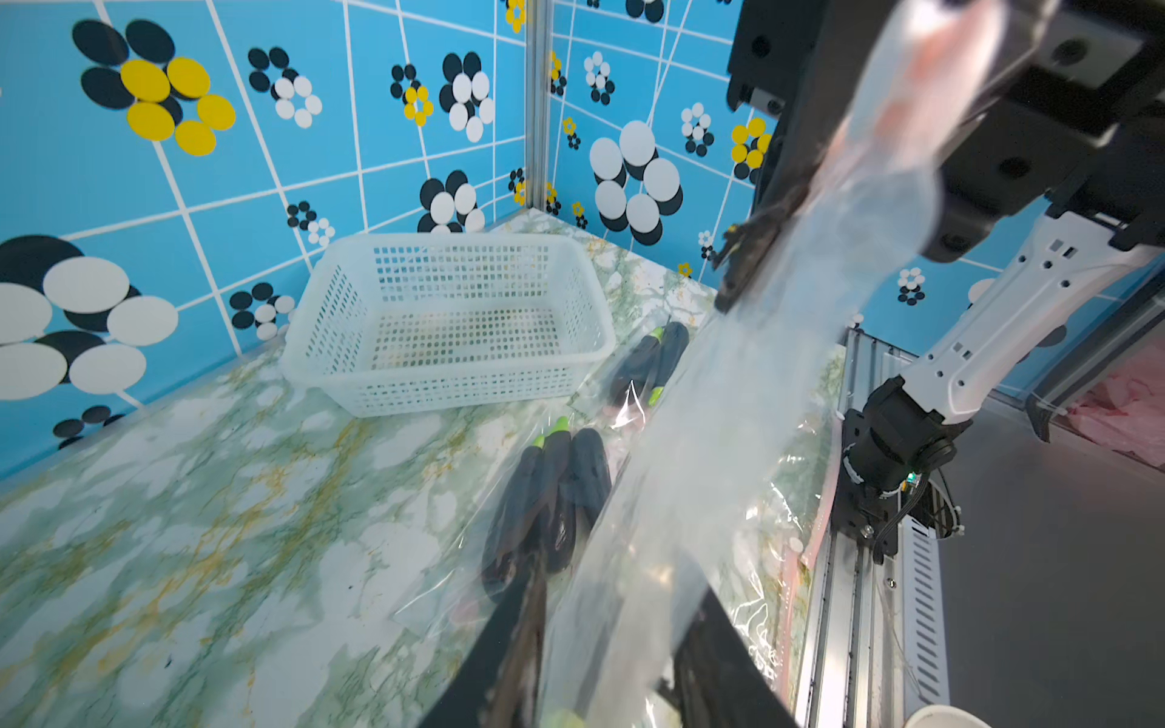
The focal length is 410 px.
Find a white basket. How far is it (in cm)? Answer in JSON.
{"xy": [434, 322], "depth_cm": 62.8}
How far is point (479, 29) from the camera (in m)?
0.684
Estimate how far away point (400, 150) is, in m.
0.647
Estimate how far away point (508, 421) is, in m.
0.525
